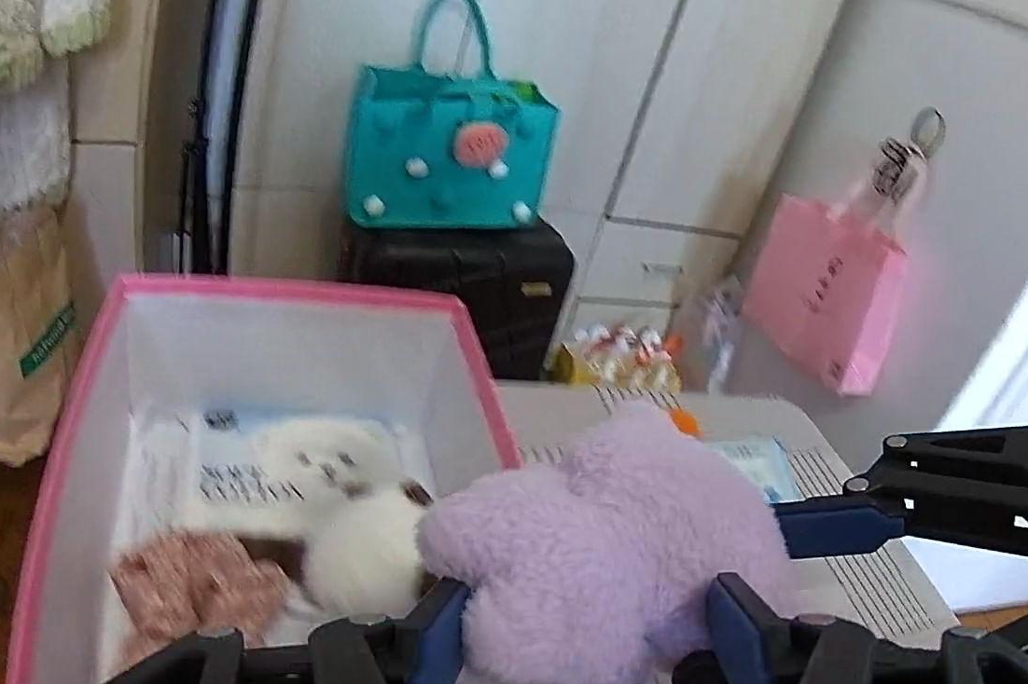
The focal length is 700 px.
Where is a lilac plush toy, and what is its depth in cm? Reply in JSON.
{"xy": [586, 564], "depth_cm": 15.0}
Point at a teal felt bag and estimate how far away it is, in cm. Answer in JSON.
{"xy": [441, 151], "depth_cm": 89.1}
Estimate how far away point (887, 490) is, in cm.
19.3
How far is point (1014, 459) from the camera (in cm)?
18.8
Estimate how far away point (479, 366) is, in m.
0.362
